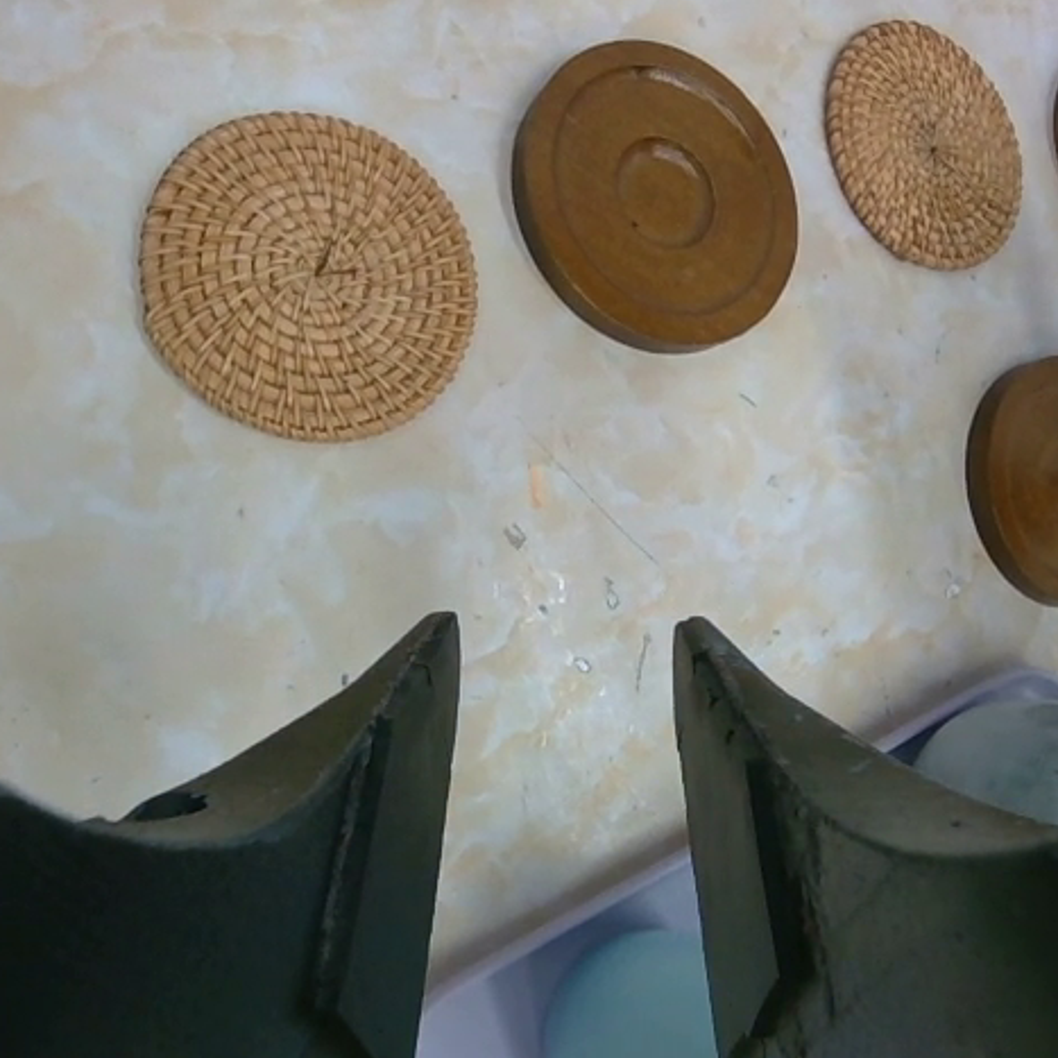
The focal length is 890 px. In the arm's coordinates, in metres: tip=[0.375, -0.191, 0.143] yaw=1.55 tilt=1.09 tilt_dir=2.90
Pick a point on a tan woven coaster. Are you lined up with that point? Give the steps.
Tan woven coaster: pixel (306, 263)
Spot straight below the gripper: (412, 659)
Offset right in the picture ~ -0.037 m
Offset up in the picture ~ 0.113 m
Picture right, in the arm's axes = (cos(yaw), sin(yaw)) = (cos(1.55), sin(1.55)) = (0.021, 1.000)
Picture up, in the arm's axes = (-sin(yaw), cos(yaw)) = (-1.000, 0.021)
Move = offset right * picture right + offset up * picture up = -0.037 * (0.021, 1.000) + 0.113 * (-1.000, 0.021) = (-0.114, -0.035) m
Target = tip + move = (0.375, -0.191) + (-0.114, -0.035) = (0.261, -0.226) m
Distance to move = sqrt((-0.114)**2 + (-0.035)**2) = 0.119 m
Lined up (within 0.02 m)? 0.119 >= 0.02, so no
